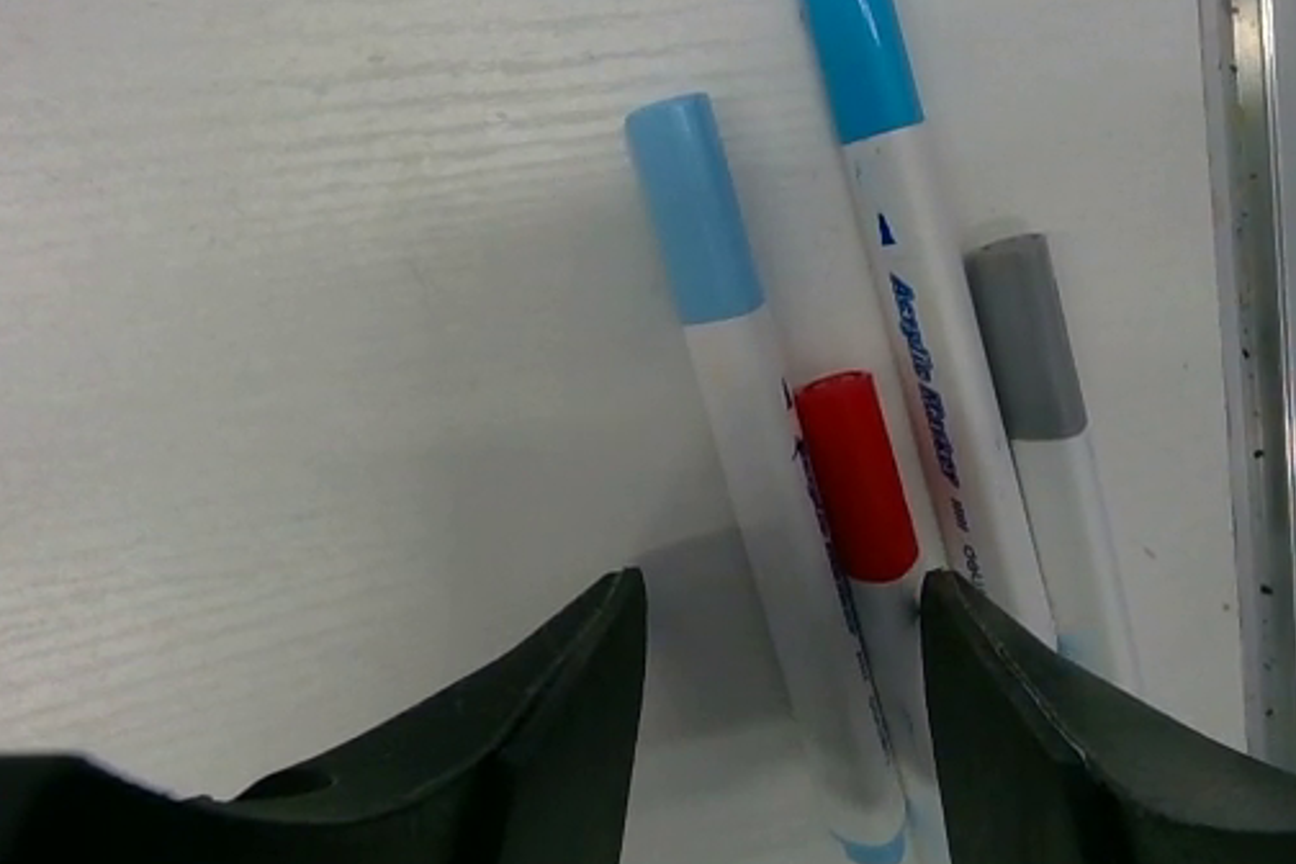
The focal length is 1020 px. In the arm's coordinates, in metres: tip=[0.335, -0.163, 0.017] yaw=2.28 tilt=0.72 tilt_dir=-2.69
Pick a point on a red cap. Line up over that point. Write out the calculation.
Red cap: at (855, 474)
Spot straight below the gripper: (777, 542)
Gap right in the picture ≈ 0.011 m
Gap up in the picture ≈ 0.011 m
Picture right, in the arm's axes = (cos(yaw), sin(yaw)) = (cos(2.28), sin(2.28)) = (-0.651, 0.759)
Picture up, in the arm's axes = (-sin(yaw), cos(yaw)) = (-0.759, -0.651)
Move = gap right · picture right + gap up · picture up = 0.011 · (-0.651, 0.759) + 0.011 · (-0.759, -0.651) = (-0.016, 0.001) m
Target = tip + move = (0.335, -0.163) + (-0.016, 0.001) = (0.319, -0.162) m
Length of the move = √((-0.016)² + 0.001²) = 0.016 m
Lined up before the move (within 0.02 m)? 0.016 < 0.02, so yes
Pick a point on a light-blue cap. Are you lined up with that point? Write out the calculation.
Light-blue cap: at (693, 204)
Spot straight below the gripper: (777, 542)
Gap right in the picture ≈ -0.012 m
Gap up in the picture ≈ 0.049 m
Picture right, in the arm's axes = (cos(yaw), sin(yaw)) = (cos(2.28), sin(2.28)) = (-0.651, 0.759)
Picture up, in the arm's axes = (-sin(yaw), cos(yaw)) = (-0.759, -0.651)
Move = gap right · picture right + gap up · picture up = -0.012 · (-0.651, 0.759) + 0.049 · (-0.759, -0.651) = (-0.029, -0.041) m
Target = tip + move = (0.335, -0.163) + (-0.029, -0.041) = (0.306, -0.204) m
Length of the move = √((-0.029)² + (-0.041)²) = 0.050 m
Lined up (within 0.02 m)? 0.050 ≥ 0.02, so no
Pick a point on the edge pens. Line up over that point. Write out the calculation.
Edge pens: at (914, 307)
Spot straight below the gripper: (777, 542)
Gap right in the picture ≈ 0.021 m
Gap up in the picture ≈ 0.035 m
Picture right, in the arm's axes = (cos(yaw), sin(yaw)) = (cos(2.28), sin(2.28)) = (-0.651, 0.759)
Picture up, in the arm's axes = (-sin(yaw), cos(yaw)) = (-0.759, -0.651)
Move = gap right · picture right + gap up · picture up = 0.021 · (-0.651, 0.759) + 0.035 · (-0.759, -0.651) = (-0.040, -0.007) m
Target = tip + move = (0.335, -0.163) + (-0.040, -0.007) = (0.295, -0.170) m
Length of the move = √((-0.040)² + (-0.007)²) = 0.041 m
Lined up before the move (within 0.02 m)? 0.041 ≥ 0.02, so no
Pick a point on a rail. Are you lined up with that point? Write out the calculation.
Rail: at (1261, 181)
Spot straight below the gripper: (777, 542)
Gap right in the picture ≈ 0.092 m
Gap up in the picture ≈ 0.055 m
Picture right, in the arm's axes = (cos(yaw), sin(yaw)) = (cos(2.28), sin(2.28)) = (-0.651, 0.759)
Picture up, in the arm's axes = (-sin(yaw), cos(yaw)) = (-0.759, -0.651)
Move = gap right · picture right + gap up · picture up = 0.092 · (-0.651, 0.759) + 0.055 · (-0.759, -0.651) = (-0.102, 0.034) m
Target = tip + move = (0.335, -0.163) + (-0.102, 0.034) = (0.233, -0.129) m
Length of the move = √((-0.102)² + 0.034²) = 0.108 m
Lined up (within 0.02 m)? 0.108 ≥ 0.02, so no
